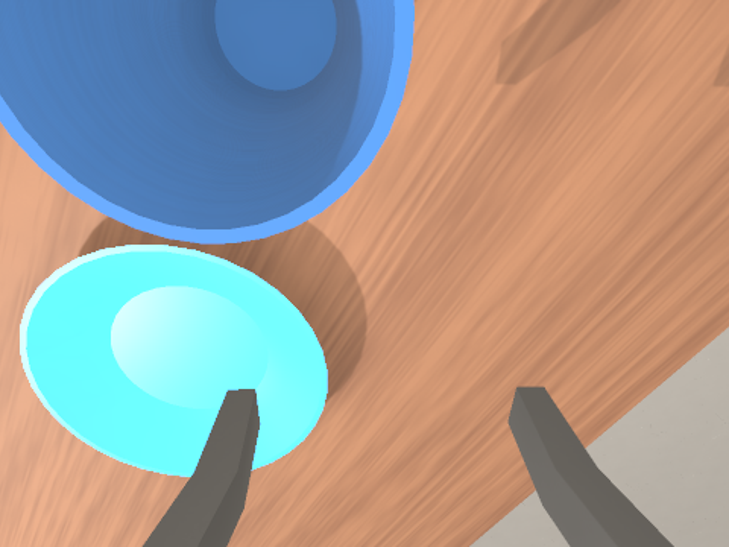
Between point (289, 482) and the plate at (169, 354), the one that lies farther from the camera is point (289, 482).
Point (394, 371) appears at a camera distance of 25.5 centimeters.
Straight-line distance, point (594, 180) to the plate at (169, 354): 22.5 centimeters.
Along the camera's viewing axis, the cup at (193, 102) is 13.2 centimeters out.
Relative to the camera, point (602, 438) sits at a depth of 157.8 centimeters.
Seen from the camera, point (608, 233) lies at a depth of 21.8 centimeters.
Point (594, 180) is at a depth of 20.5 centimeters.
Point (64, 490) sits 29.6 centimeters from the camera.
